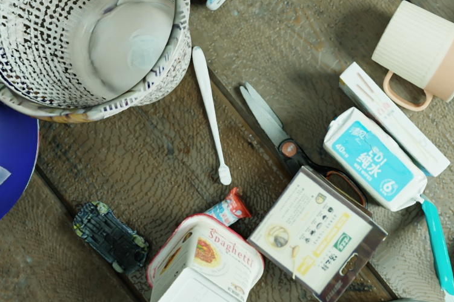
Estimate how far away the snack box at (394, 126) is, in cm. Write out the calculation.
Opposite edges: (343, 71), (441, 172)
True size across the view ≈ 16.6 cm
Size in the image = √((441 − 343)² + (172 − 71)²) = 141 px
Focal length ≈ 560 px
Depth = focal length × true size ÷ size in the image = 560 × 16.6 ÷ 141 = 65.9 cm
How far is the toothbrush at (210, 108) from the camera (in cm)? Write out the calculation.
Opposite edges: (195, 46), (228, 185)
True size across the view ≈ 17.9 cm
Size in the image = √((228 − 195)² + (185 − 46)²) = 143 px
Depth = focal length × true size ÷ size in the image = 560 × 17.9 ÷ 143 = 70.1 cm
